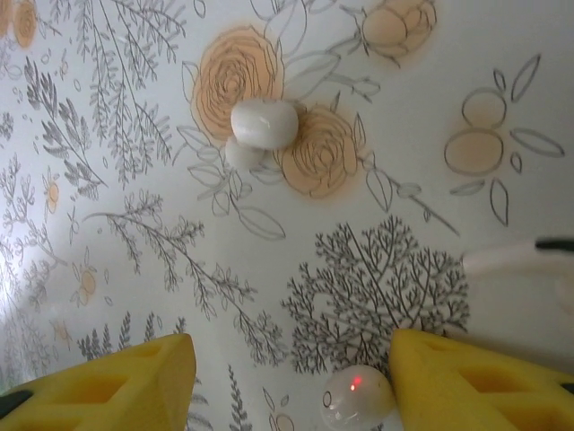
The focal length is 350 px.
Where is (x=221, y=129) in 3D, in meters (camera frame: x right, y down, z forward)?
(-0.025, -0.031, 0.126)

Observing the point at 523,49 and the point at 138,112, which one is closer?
the point at 523,49

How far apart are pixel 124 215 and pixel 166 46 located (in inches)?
3.00

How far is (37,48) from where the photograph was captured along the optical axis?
20.0 cm

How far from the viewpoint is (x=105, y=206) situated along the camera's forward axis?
6.65 inches

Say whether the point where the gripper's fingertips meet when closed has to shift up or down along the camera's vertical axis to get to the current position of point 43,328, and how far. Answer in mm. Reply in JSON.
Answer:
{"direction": "down", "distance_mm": 33}

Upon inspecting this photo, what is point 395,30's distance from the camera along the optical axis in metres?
0.092

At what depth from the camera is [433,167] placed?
0.290ft

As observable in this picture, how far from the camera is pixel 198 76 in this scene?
131 mm

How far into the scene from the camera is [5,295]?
24.0cm

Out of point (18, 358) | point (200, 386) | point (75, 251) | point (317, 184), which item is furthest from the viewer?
point (18, 358)

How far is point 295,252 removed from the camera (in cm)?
11.2

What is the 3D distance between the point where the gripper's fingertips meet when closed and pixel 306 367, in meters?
0.023

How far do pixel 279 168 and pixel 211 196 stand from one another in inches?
1.25

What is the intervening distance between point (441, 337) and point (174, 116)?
12.1 centimetres

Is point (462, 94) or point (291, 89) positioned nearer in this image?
point (462, 94)

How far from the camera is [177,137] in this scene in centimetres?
13.9

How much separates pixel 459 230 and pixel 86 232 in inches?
6.84

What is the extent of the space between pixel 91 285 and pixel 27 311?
8.3 centimetres

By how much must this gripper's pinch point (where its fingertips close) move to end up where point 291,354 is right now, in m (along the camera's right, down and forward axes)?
(-0.001, 0.010, 0.021)

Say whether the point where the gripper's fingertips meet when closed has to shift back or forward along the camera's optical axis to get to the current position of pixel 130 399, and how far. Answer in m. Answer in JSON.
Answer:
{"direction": "back", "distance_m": 0.033}

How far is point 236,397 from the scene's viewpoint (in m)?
0.128

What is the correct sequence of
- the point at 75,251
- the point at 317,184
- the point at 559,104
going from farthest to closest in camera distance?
the point at 75,251 > the point at 317,184 > the point at 559,104

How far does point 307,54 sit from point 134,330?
139 mm

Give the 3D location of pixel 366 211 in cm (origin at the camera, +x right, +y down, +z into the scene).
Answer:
(2.2, -0.1, 9.8)

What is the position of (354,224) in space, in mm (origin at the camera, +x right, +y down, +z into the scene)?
(19, 3, 100)

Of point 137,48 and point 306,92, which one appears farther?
point 137,48
